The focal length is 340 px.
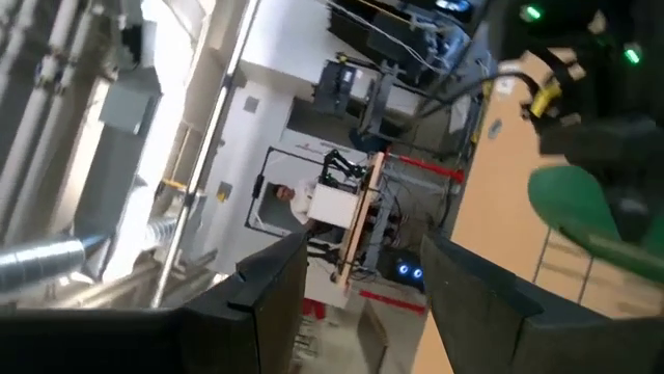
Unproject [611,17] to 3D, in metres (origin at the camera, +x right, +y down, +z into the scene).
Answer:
(0.188, -0.118, 0.227)

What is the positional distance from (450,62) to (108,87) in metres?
3.208

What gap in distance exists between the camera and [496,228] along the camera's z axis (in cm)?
92.5

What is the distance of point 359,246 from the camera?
316.6 centimetres

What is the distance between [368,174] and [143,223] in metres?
2.121

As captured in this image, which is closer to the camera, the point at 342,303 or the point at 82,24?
the point at 82,24

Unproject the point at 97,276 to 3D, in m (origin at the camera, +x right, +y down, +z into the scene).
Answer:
(-1.814, 0.658, 2.533)

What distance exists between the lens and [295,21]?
4669 millimetres

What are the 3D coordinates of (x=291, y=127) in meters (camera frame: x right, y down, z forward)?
(-0.669, -0.958, 5.109)

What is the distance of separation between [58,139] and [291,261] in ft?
10.081

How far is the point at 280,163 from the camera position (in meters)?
3.592

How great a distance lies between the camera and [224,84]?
330.7cm

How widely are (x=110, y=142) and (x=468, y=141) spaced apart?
292.6 centimetres

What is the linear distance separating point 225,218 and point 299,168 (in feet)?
7.043

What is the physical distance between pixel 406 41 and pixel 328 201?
6.650ft

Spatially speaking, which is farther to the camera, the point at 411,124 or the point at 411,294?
the point at 411,124

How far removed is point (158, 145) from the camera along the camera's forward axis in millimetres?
2892

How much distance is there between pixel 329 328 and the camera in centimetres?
490.9

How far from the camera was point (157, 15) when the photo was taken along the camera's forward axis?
98.61 inches

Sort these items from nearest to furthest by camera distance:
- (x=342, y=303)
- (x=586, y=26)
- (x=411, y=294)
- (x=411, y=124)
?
(x=586, y=26) < (x=411, y=294) < (x=411, y=124) < (x=342, y=303)

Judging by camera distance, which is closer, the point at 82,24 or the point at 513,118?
the point at 513,118

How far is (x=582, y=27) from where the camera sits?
0.738ft

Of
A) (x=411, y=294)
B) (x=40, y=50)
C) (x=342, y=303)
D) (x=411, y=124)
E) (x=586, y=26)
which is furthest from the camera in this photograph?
(x=342, y=303)
